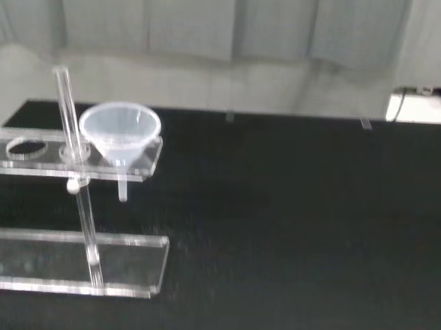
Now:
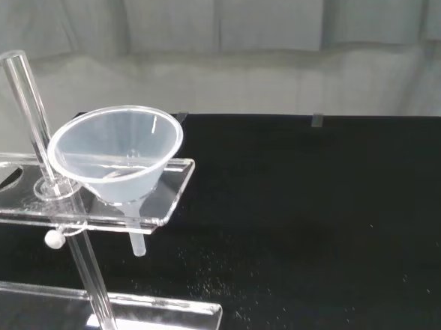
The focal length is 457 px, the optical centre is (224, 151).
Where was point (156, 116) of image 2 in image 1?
[140, 110]
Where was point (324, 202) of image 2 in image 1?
[235, 175]
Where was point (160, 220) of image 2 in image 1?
[149, 173]
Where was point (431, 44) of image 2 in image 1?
[315, 60]
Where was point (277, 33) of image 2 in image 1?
[198, 41]
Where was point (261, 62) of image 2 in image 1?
[182, 63]
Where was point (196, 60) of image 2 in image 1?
[126, 57]
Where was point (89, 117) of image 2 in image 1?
[100, 109]
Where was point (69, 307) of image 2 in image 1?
[55, 244]
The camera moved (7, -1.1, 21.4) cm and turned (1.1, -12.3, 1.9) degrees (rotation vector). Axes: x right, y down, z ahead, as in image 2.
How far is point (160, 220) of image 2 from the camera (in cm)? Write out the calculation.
In image 1: (149, 173)
Lens distortion: small
Corrected for the turn = (149, 173) rotated by (-1.1, 12.3, -1.9) degrees = (249, 182)
Shift in x = 249 - 160 = 89 px
Pixels from centre = 249 - 224 = 25 px
Depth = (focal length × move right - pixels from centre × move ahead) / shift = (457 × 7 - 25 × 21.4) / 89 = (3199 - 535) / 89 = 2664 / 89 = 29.9 cm
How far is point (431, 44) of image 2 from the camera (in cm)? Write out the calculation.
In image 1: (315, 60)
Lens distortion: small
Corrected for the turn = (315, 60) rotated by (-1.1, 12.3, -1.9) degrees = (419, 58)
Shift in y = 58 - 44 = 14 px
Pixels from centre = 58 - 151 = -93 px
Depth = (focal length × move down - pixels from centre × move ahead) / shift = (457 × (-1.1) - (-93) × 21.4) / 14 = (-502.7 - (-1990.2)) / 14 = 1487.5 / 14 = 106.2 cm
